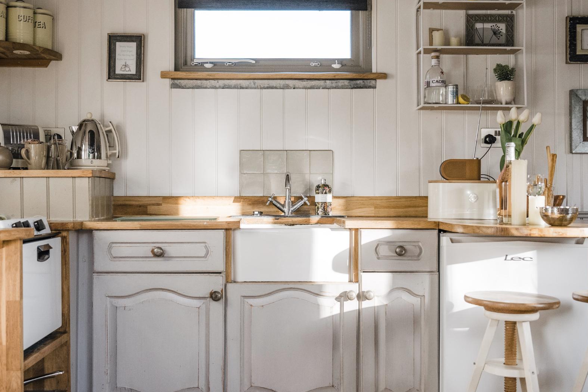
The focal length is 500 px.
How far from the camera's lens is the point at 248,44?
8.50ft

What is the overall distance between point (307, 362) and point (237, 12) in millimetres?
1754

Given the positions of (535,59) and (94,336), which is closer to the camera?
(94,336)

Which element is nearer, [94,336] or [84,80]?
[94,336]

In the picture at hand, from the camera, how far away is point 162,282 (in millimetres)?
1934

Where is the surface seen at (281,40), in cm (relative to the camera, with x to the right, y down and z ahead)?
(-7, -81, 260)

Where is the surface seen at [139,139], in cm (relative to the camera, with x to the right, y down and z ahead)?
(-78, -29, 249)

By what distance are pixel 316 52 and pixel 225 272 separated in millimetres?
1300

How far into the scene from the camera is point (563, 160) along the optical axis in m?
2.60

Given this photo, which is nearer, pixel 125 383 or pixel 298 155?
pixel 125 383

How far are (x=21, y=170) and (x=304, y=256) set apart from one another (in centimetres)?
123

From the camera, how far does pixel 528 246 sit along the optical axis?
1.90 metres

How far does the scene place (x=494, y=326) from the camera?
66.0 inches

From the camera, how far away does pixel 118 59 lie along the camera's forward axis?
2467 millimetres

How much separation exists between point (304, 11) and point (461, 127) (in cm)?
100

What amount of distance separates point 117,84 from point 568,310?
2.22 metres

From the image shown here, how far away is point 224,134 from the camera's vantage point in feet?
8.29

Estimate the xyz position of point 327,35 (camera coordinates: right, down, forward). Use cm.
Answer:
(17, -84, 262)

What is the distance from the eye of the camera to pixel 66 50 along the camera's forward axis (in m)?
2.46

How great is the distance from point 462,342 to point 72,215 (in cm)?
163

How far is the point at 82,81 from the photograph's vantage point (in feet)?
8.09
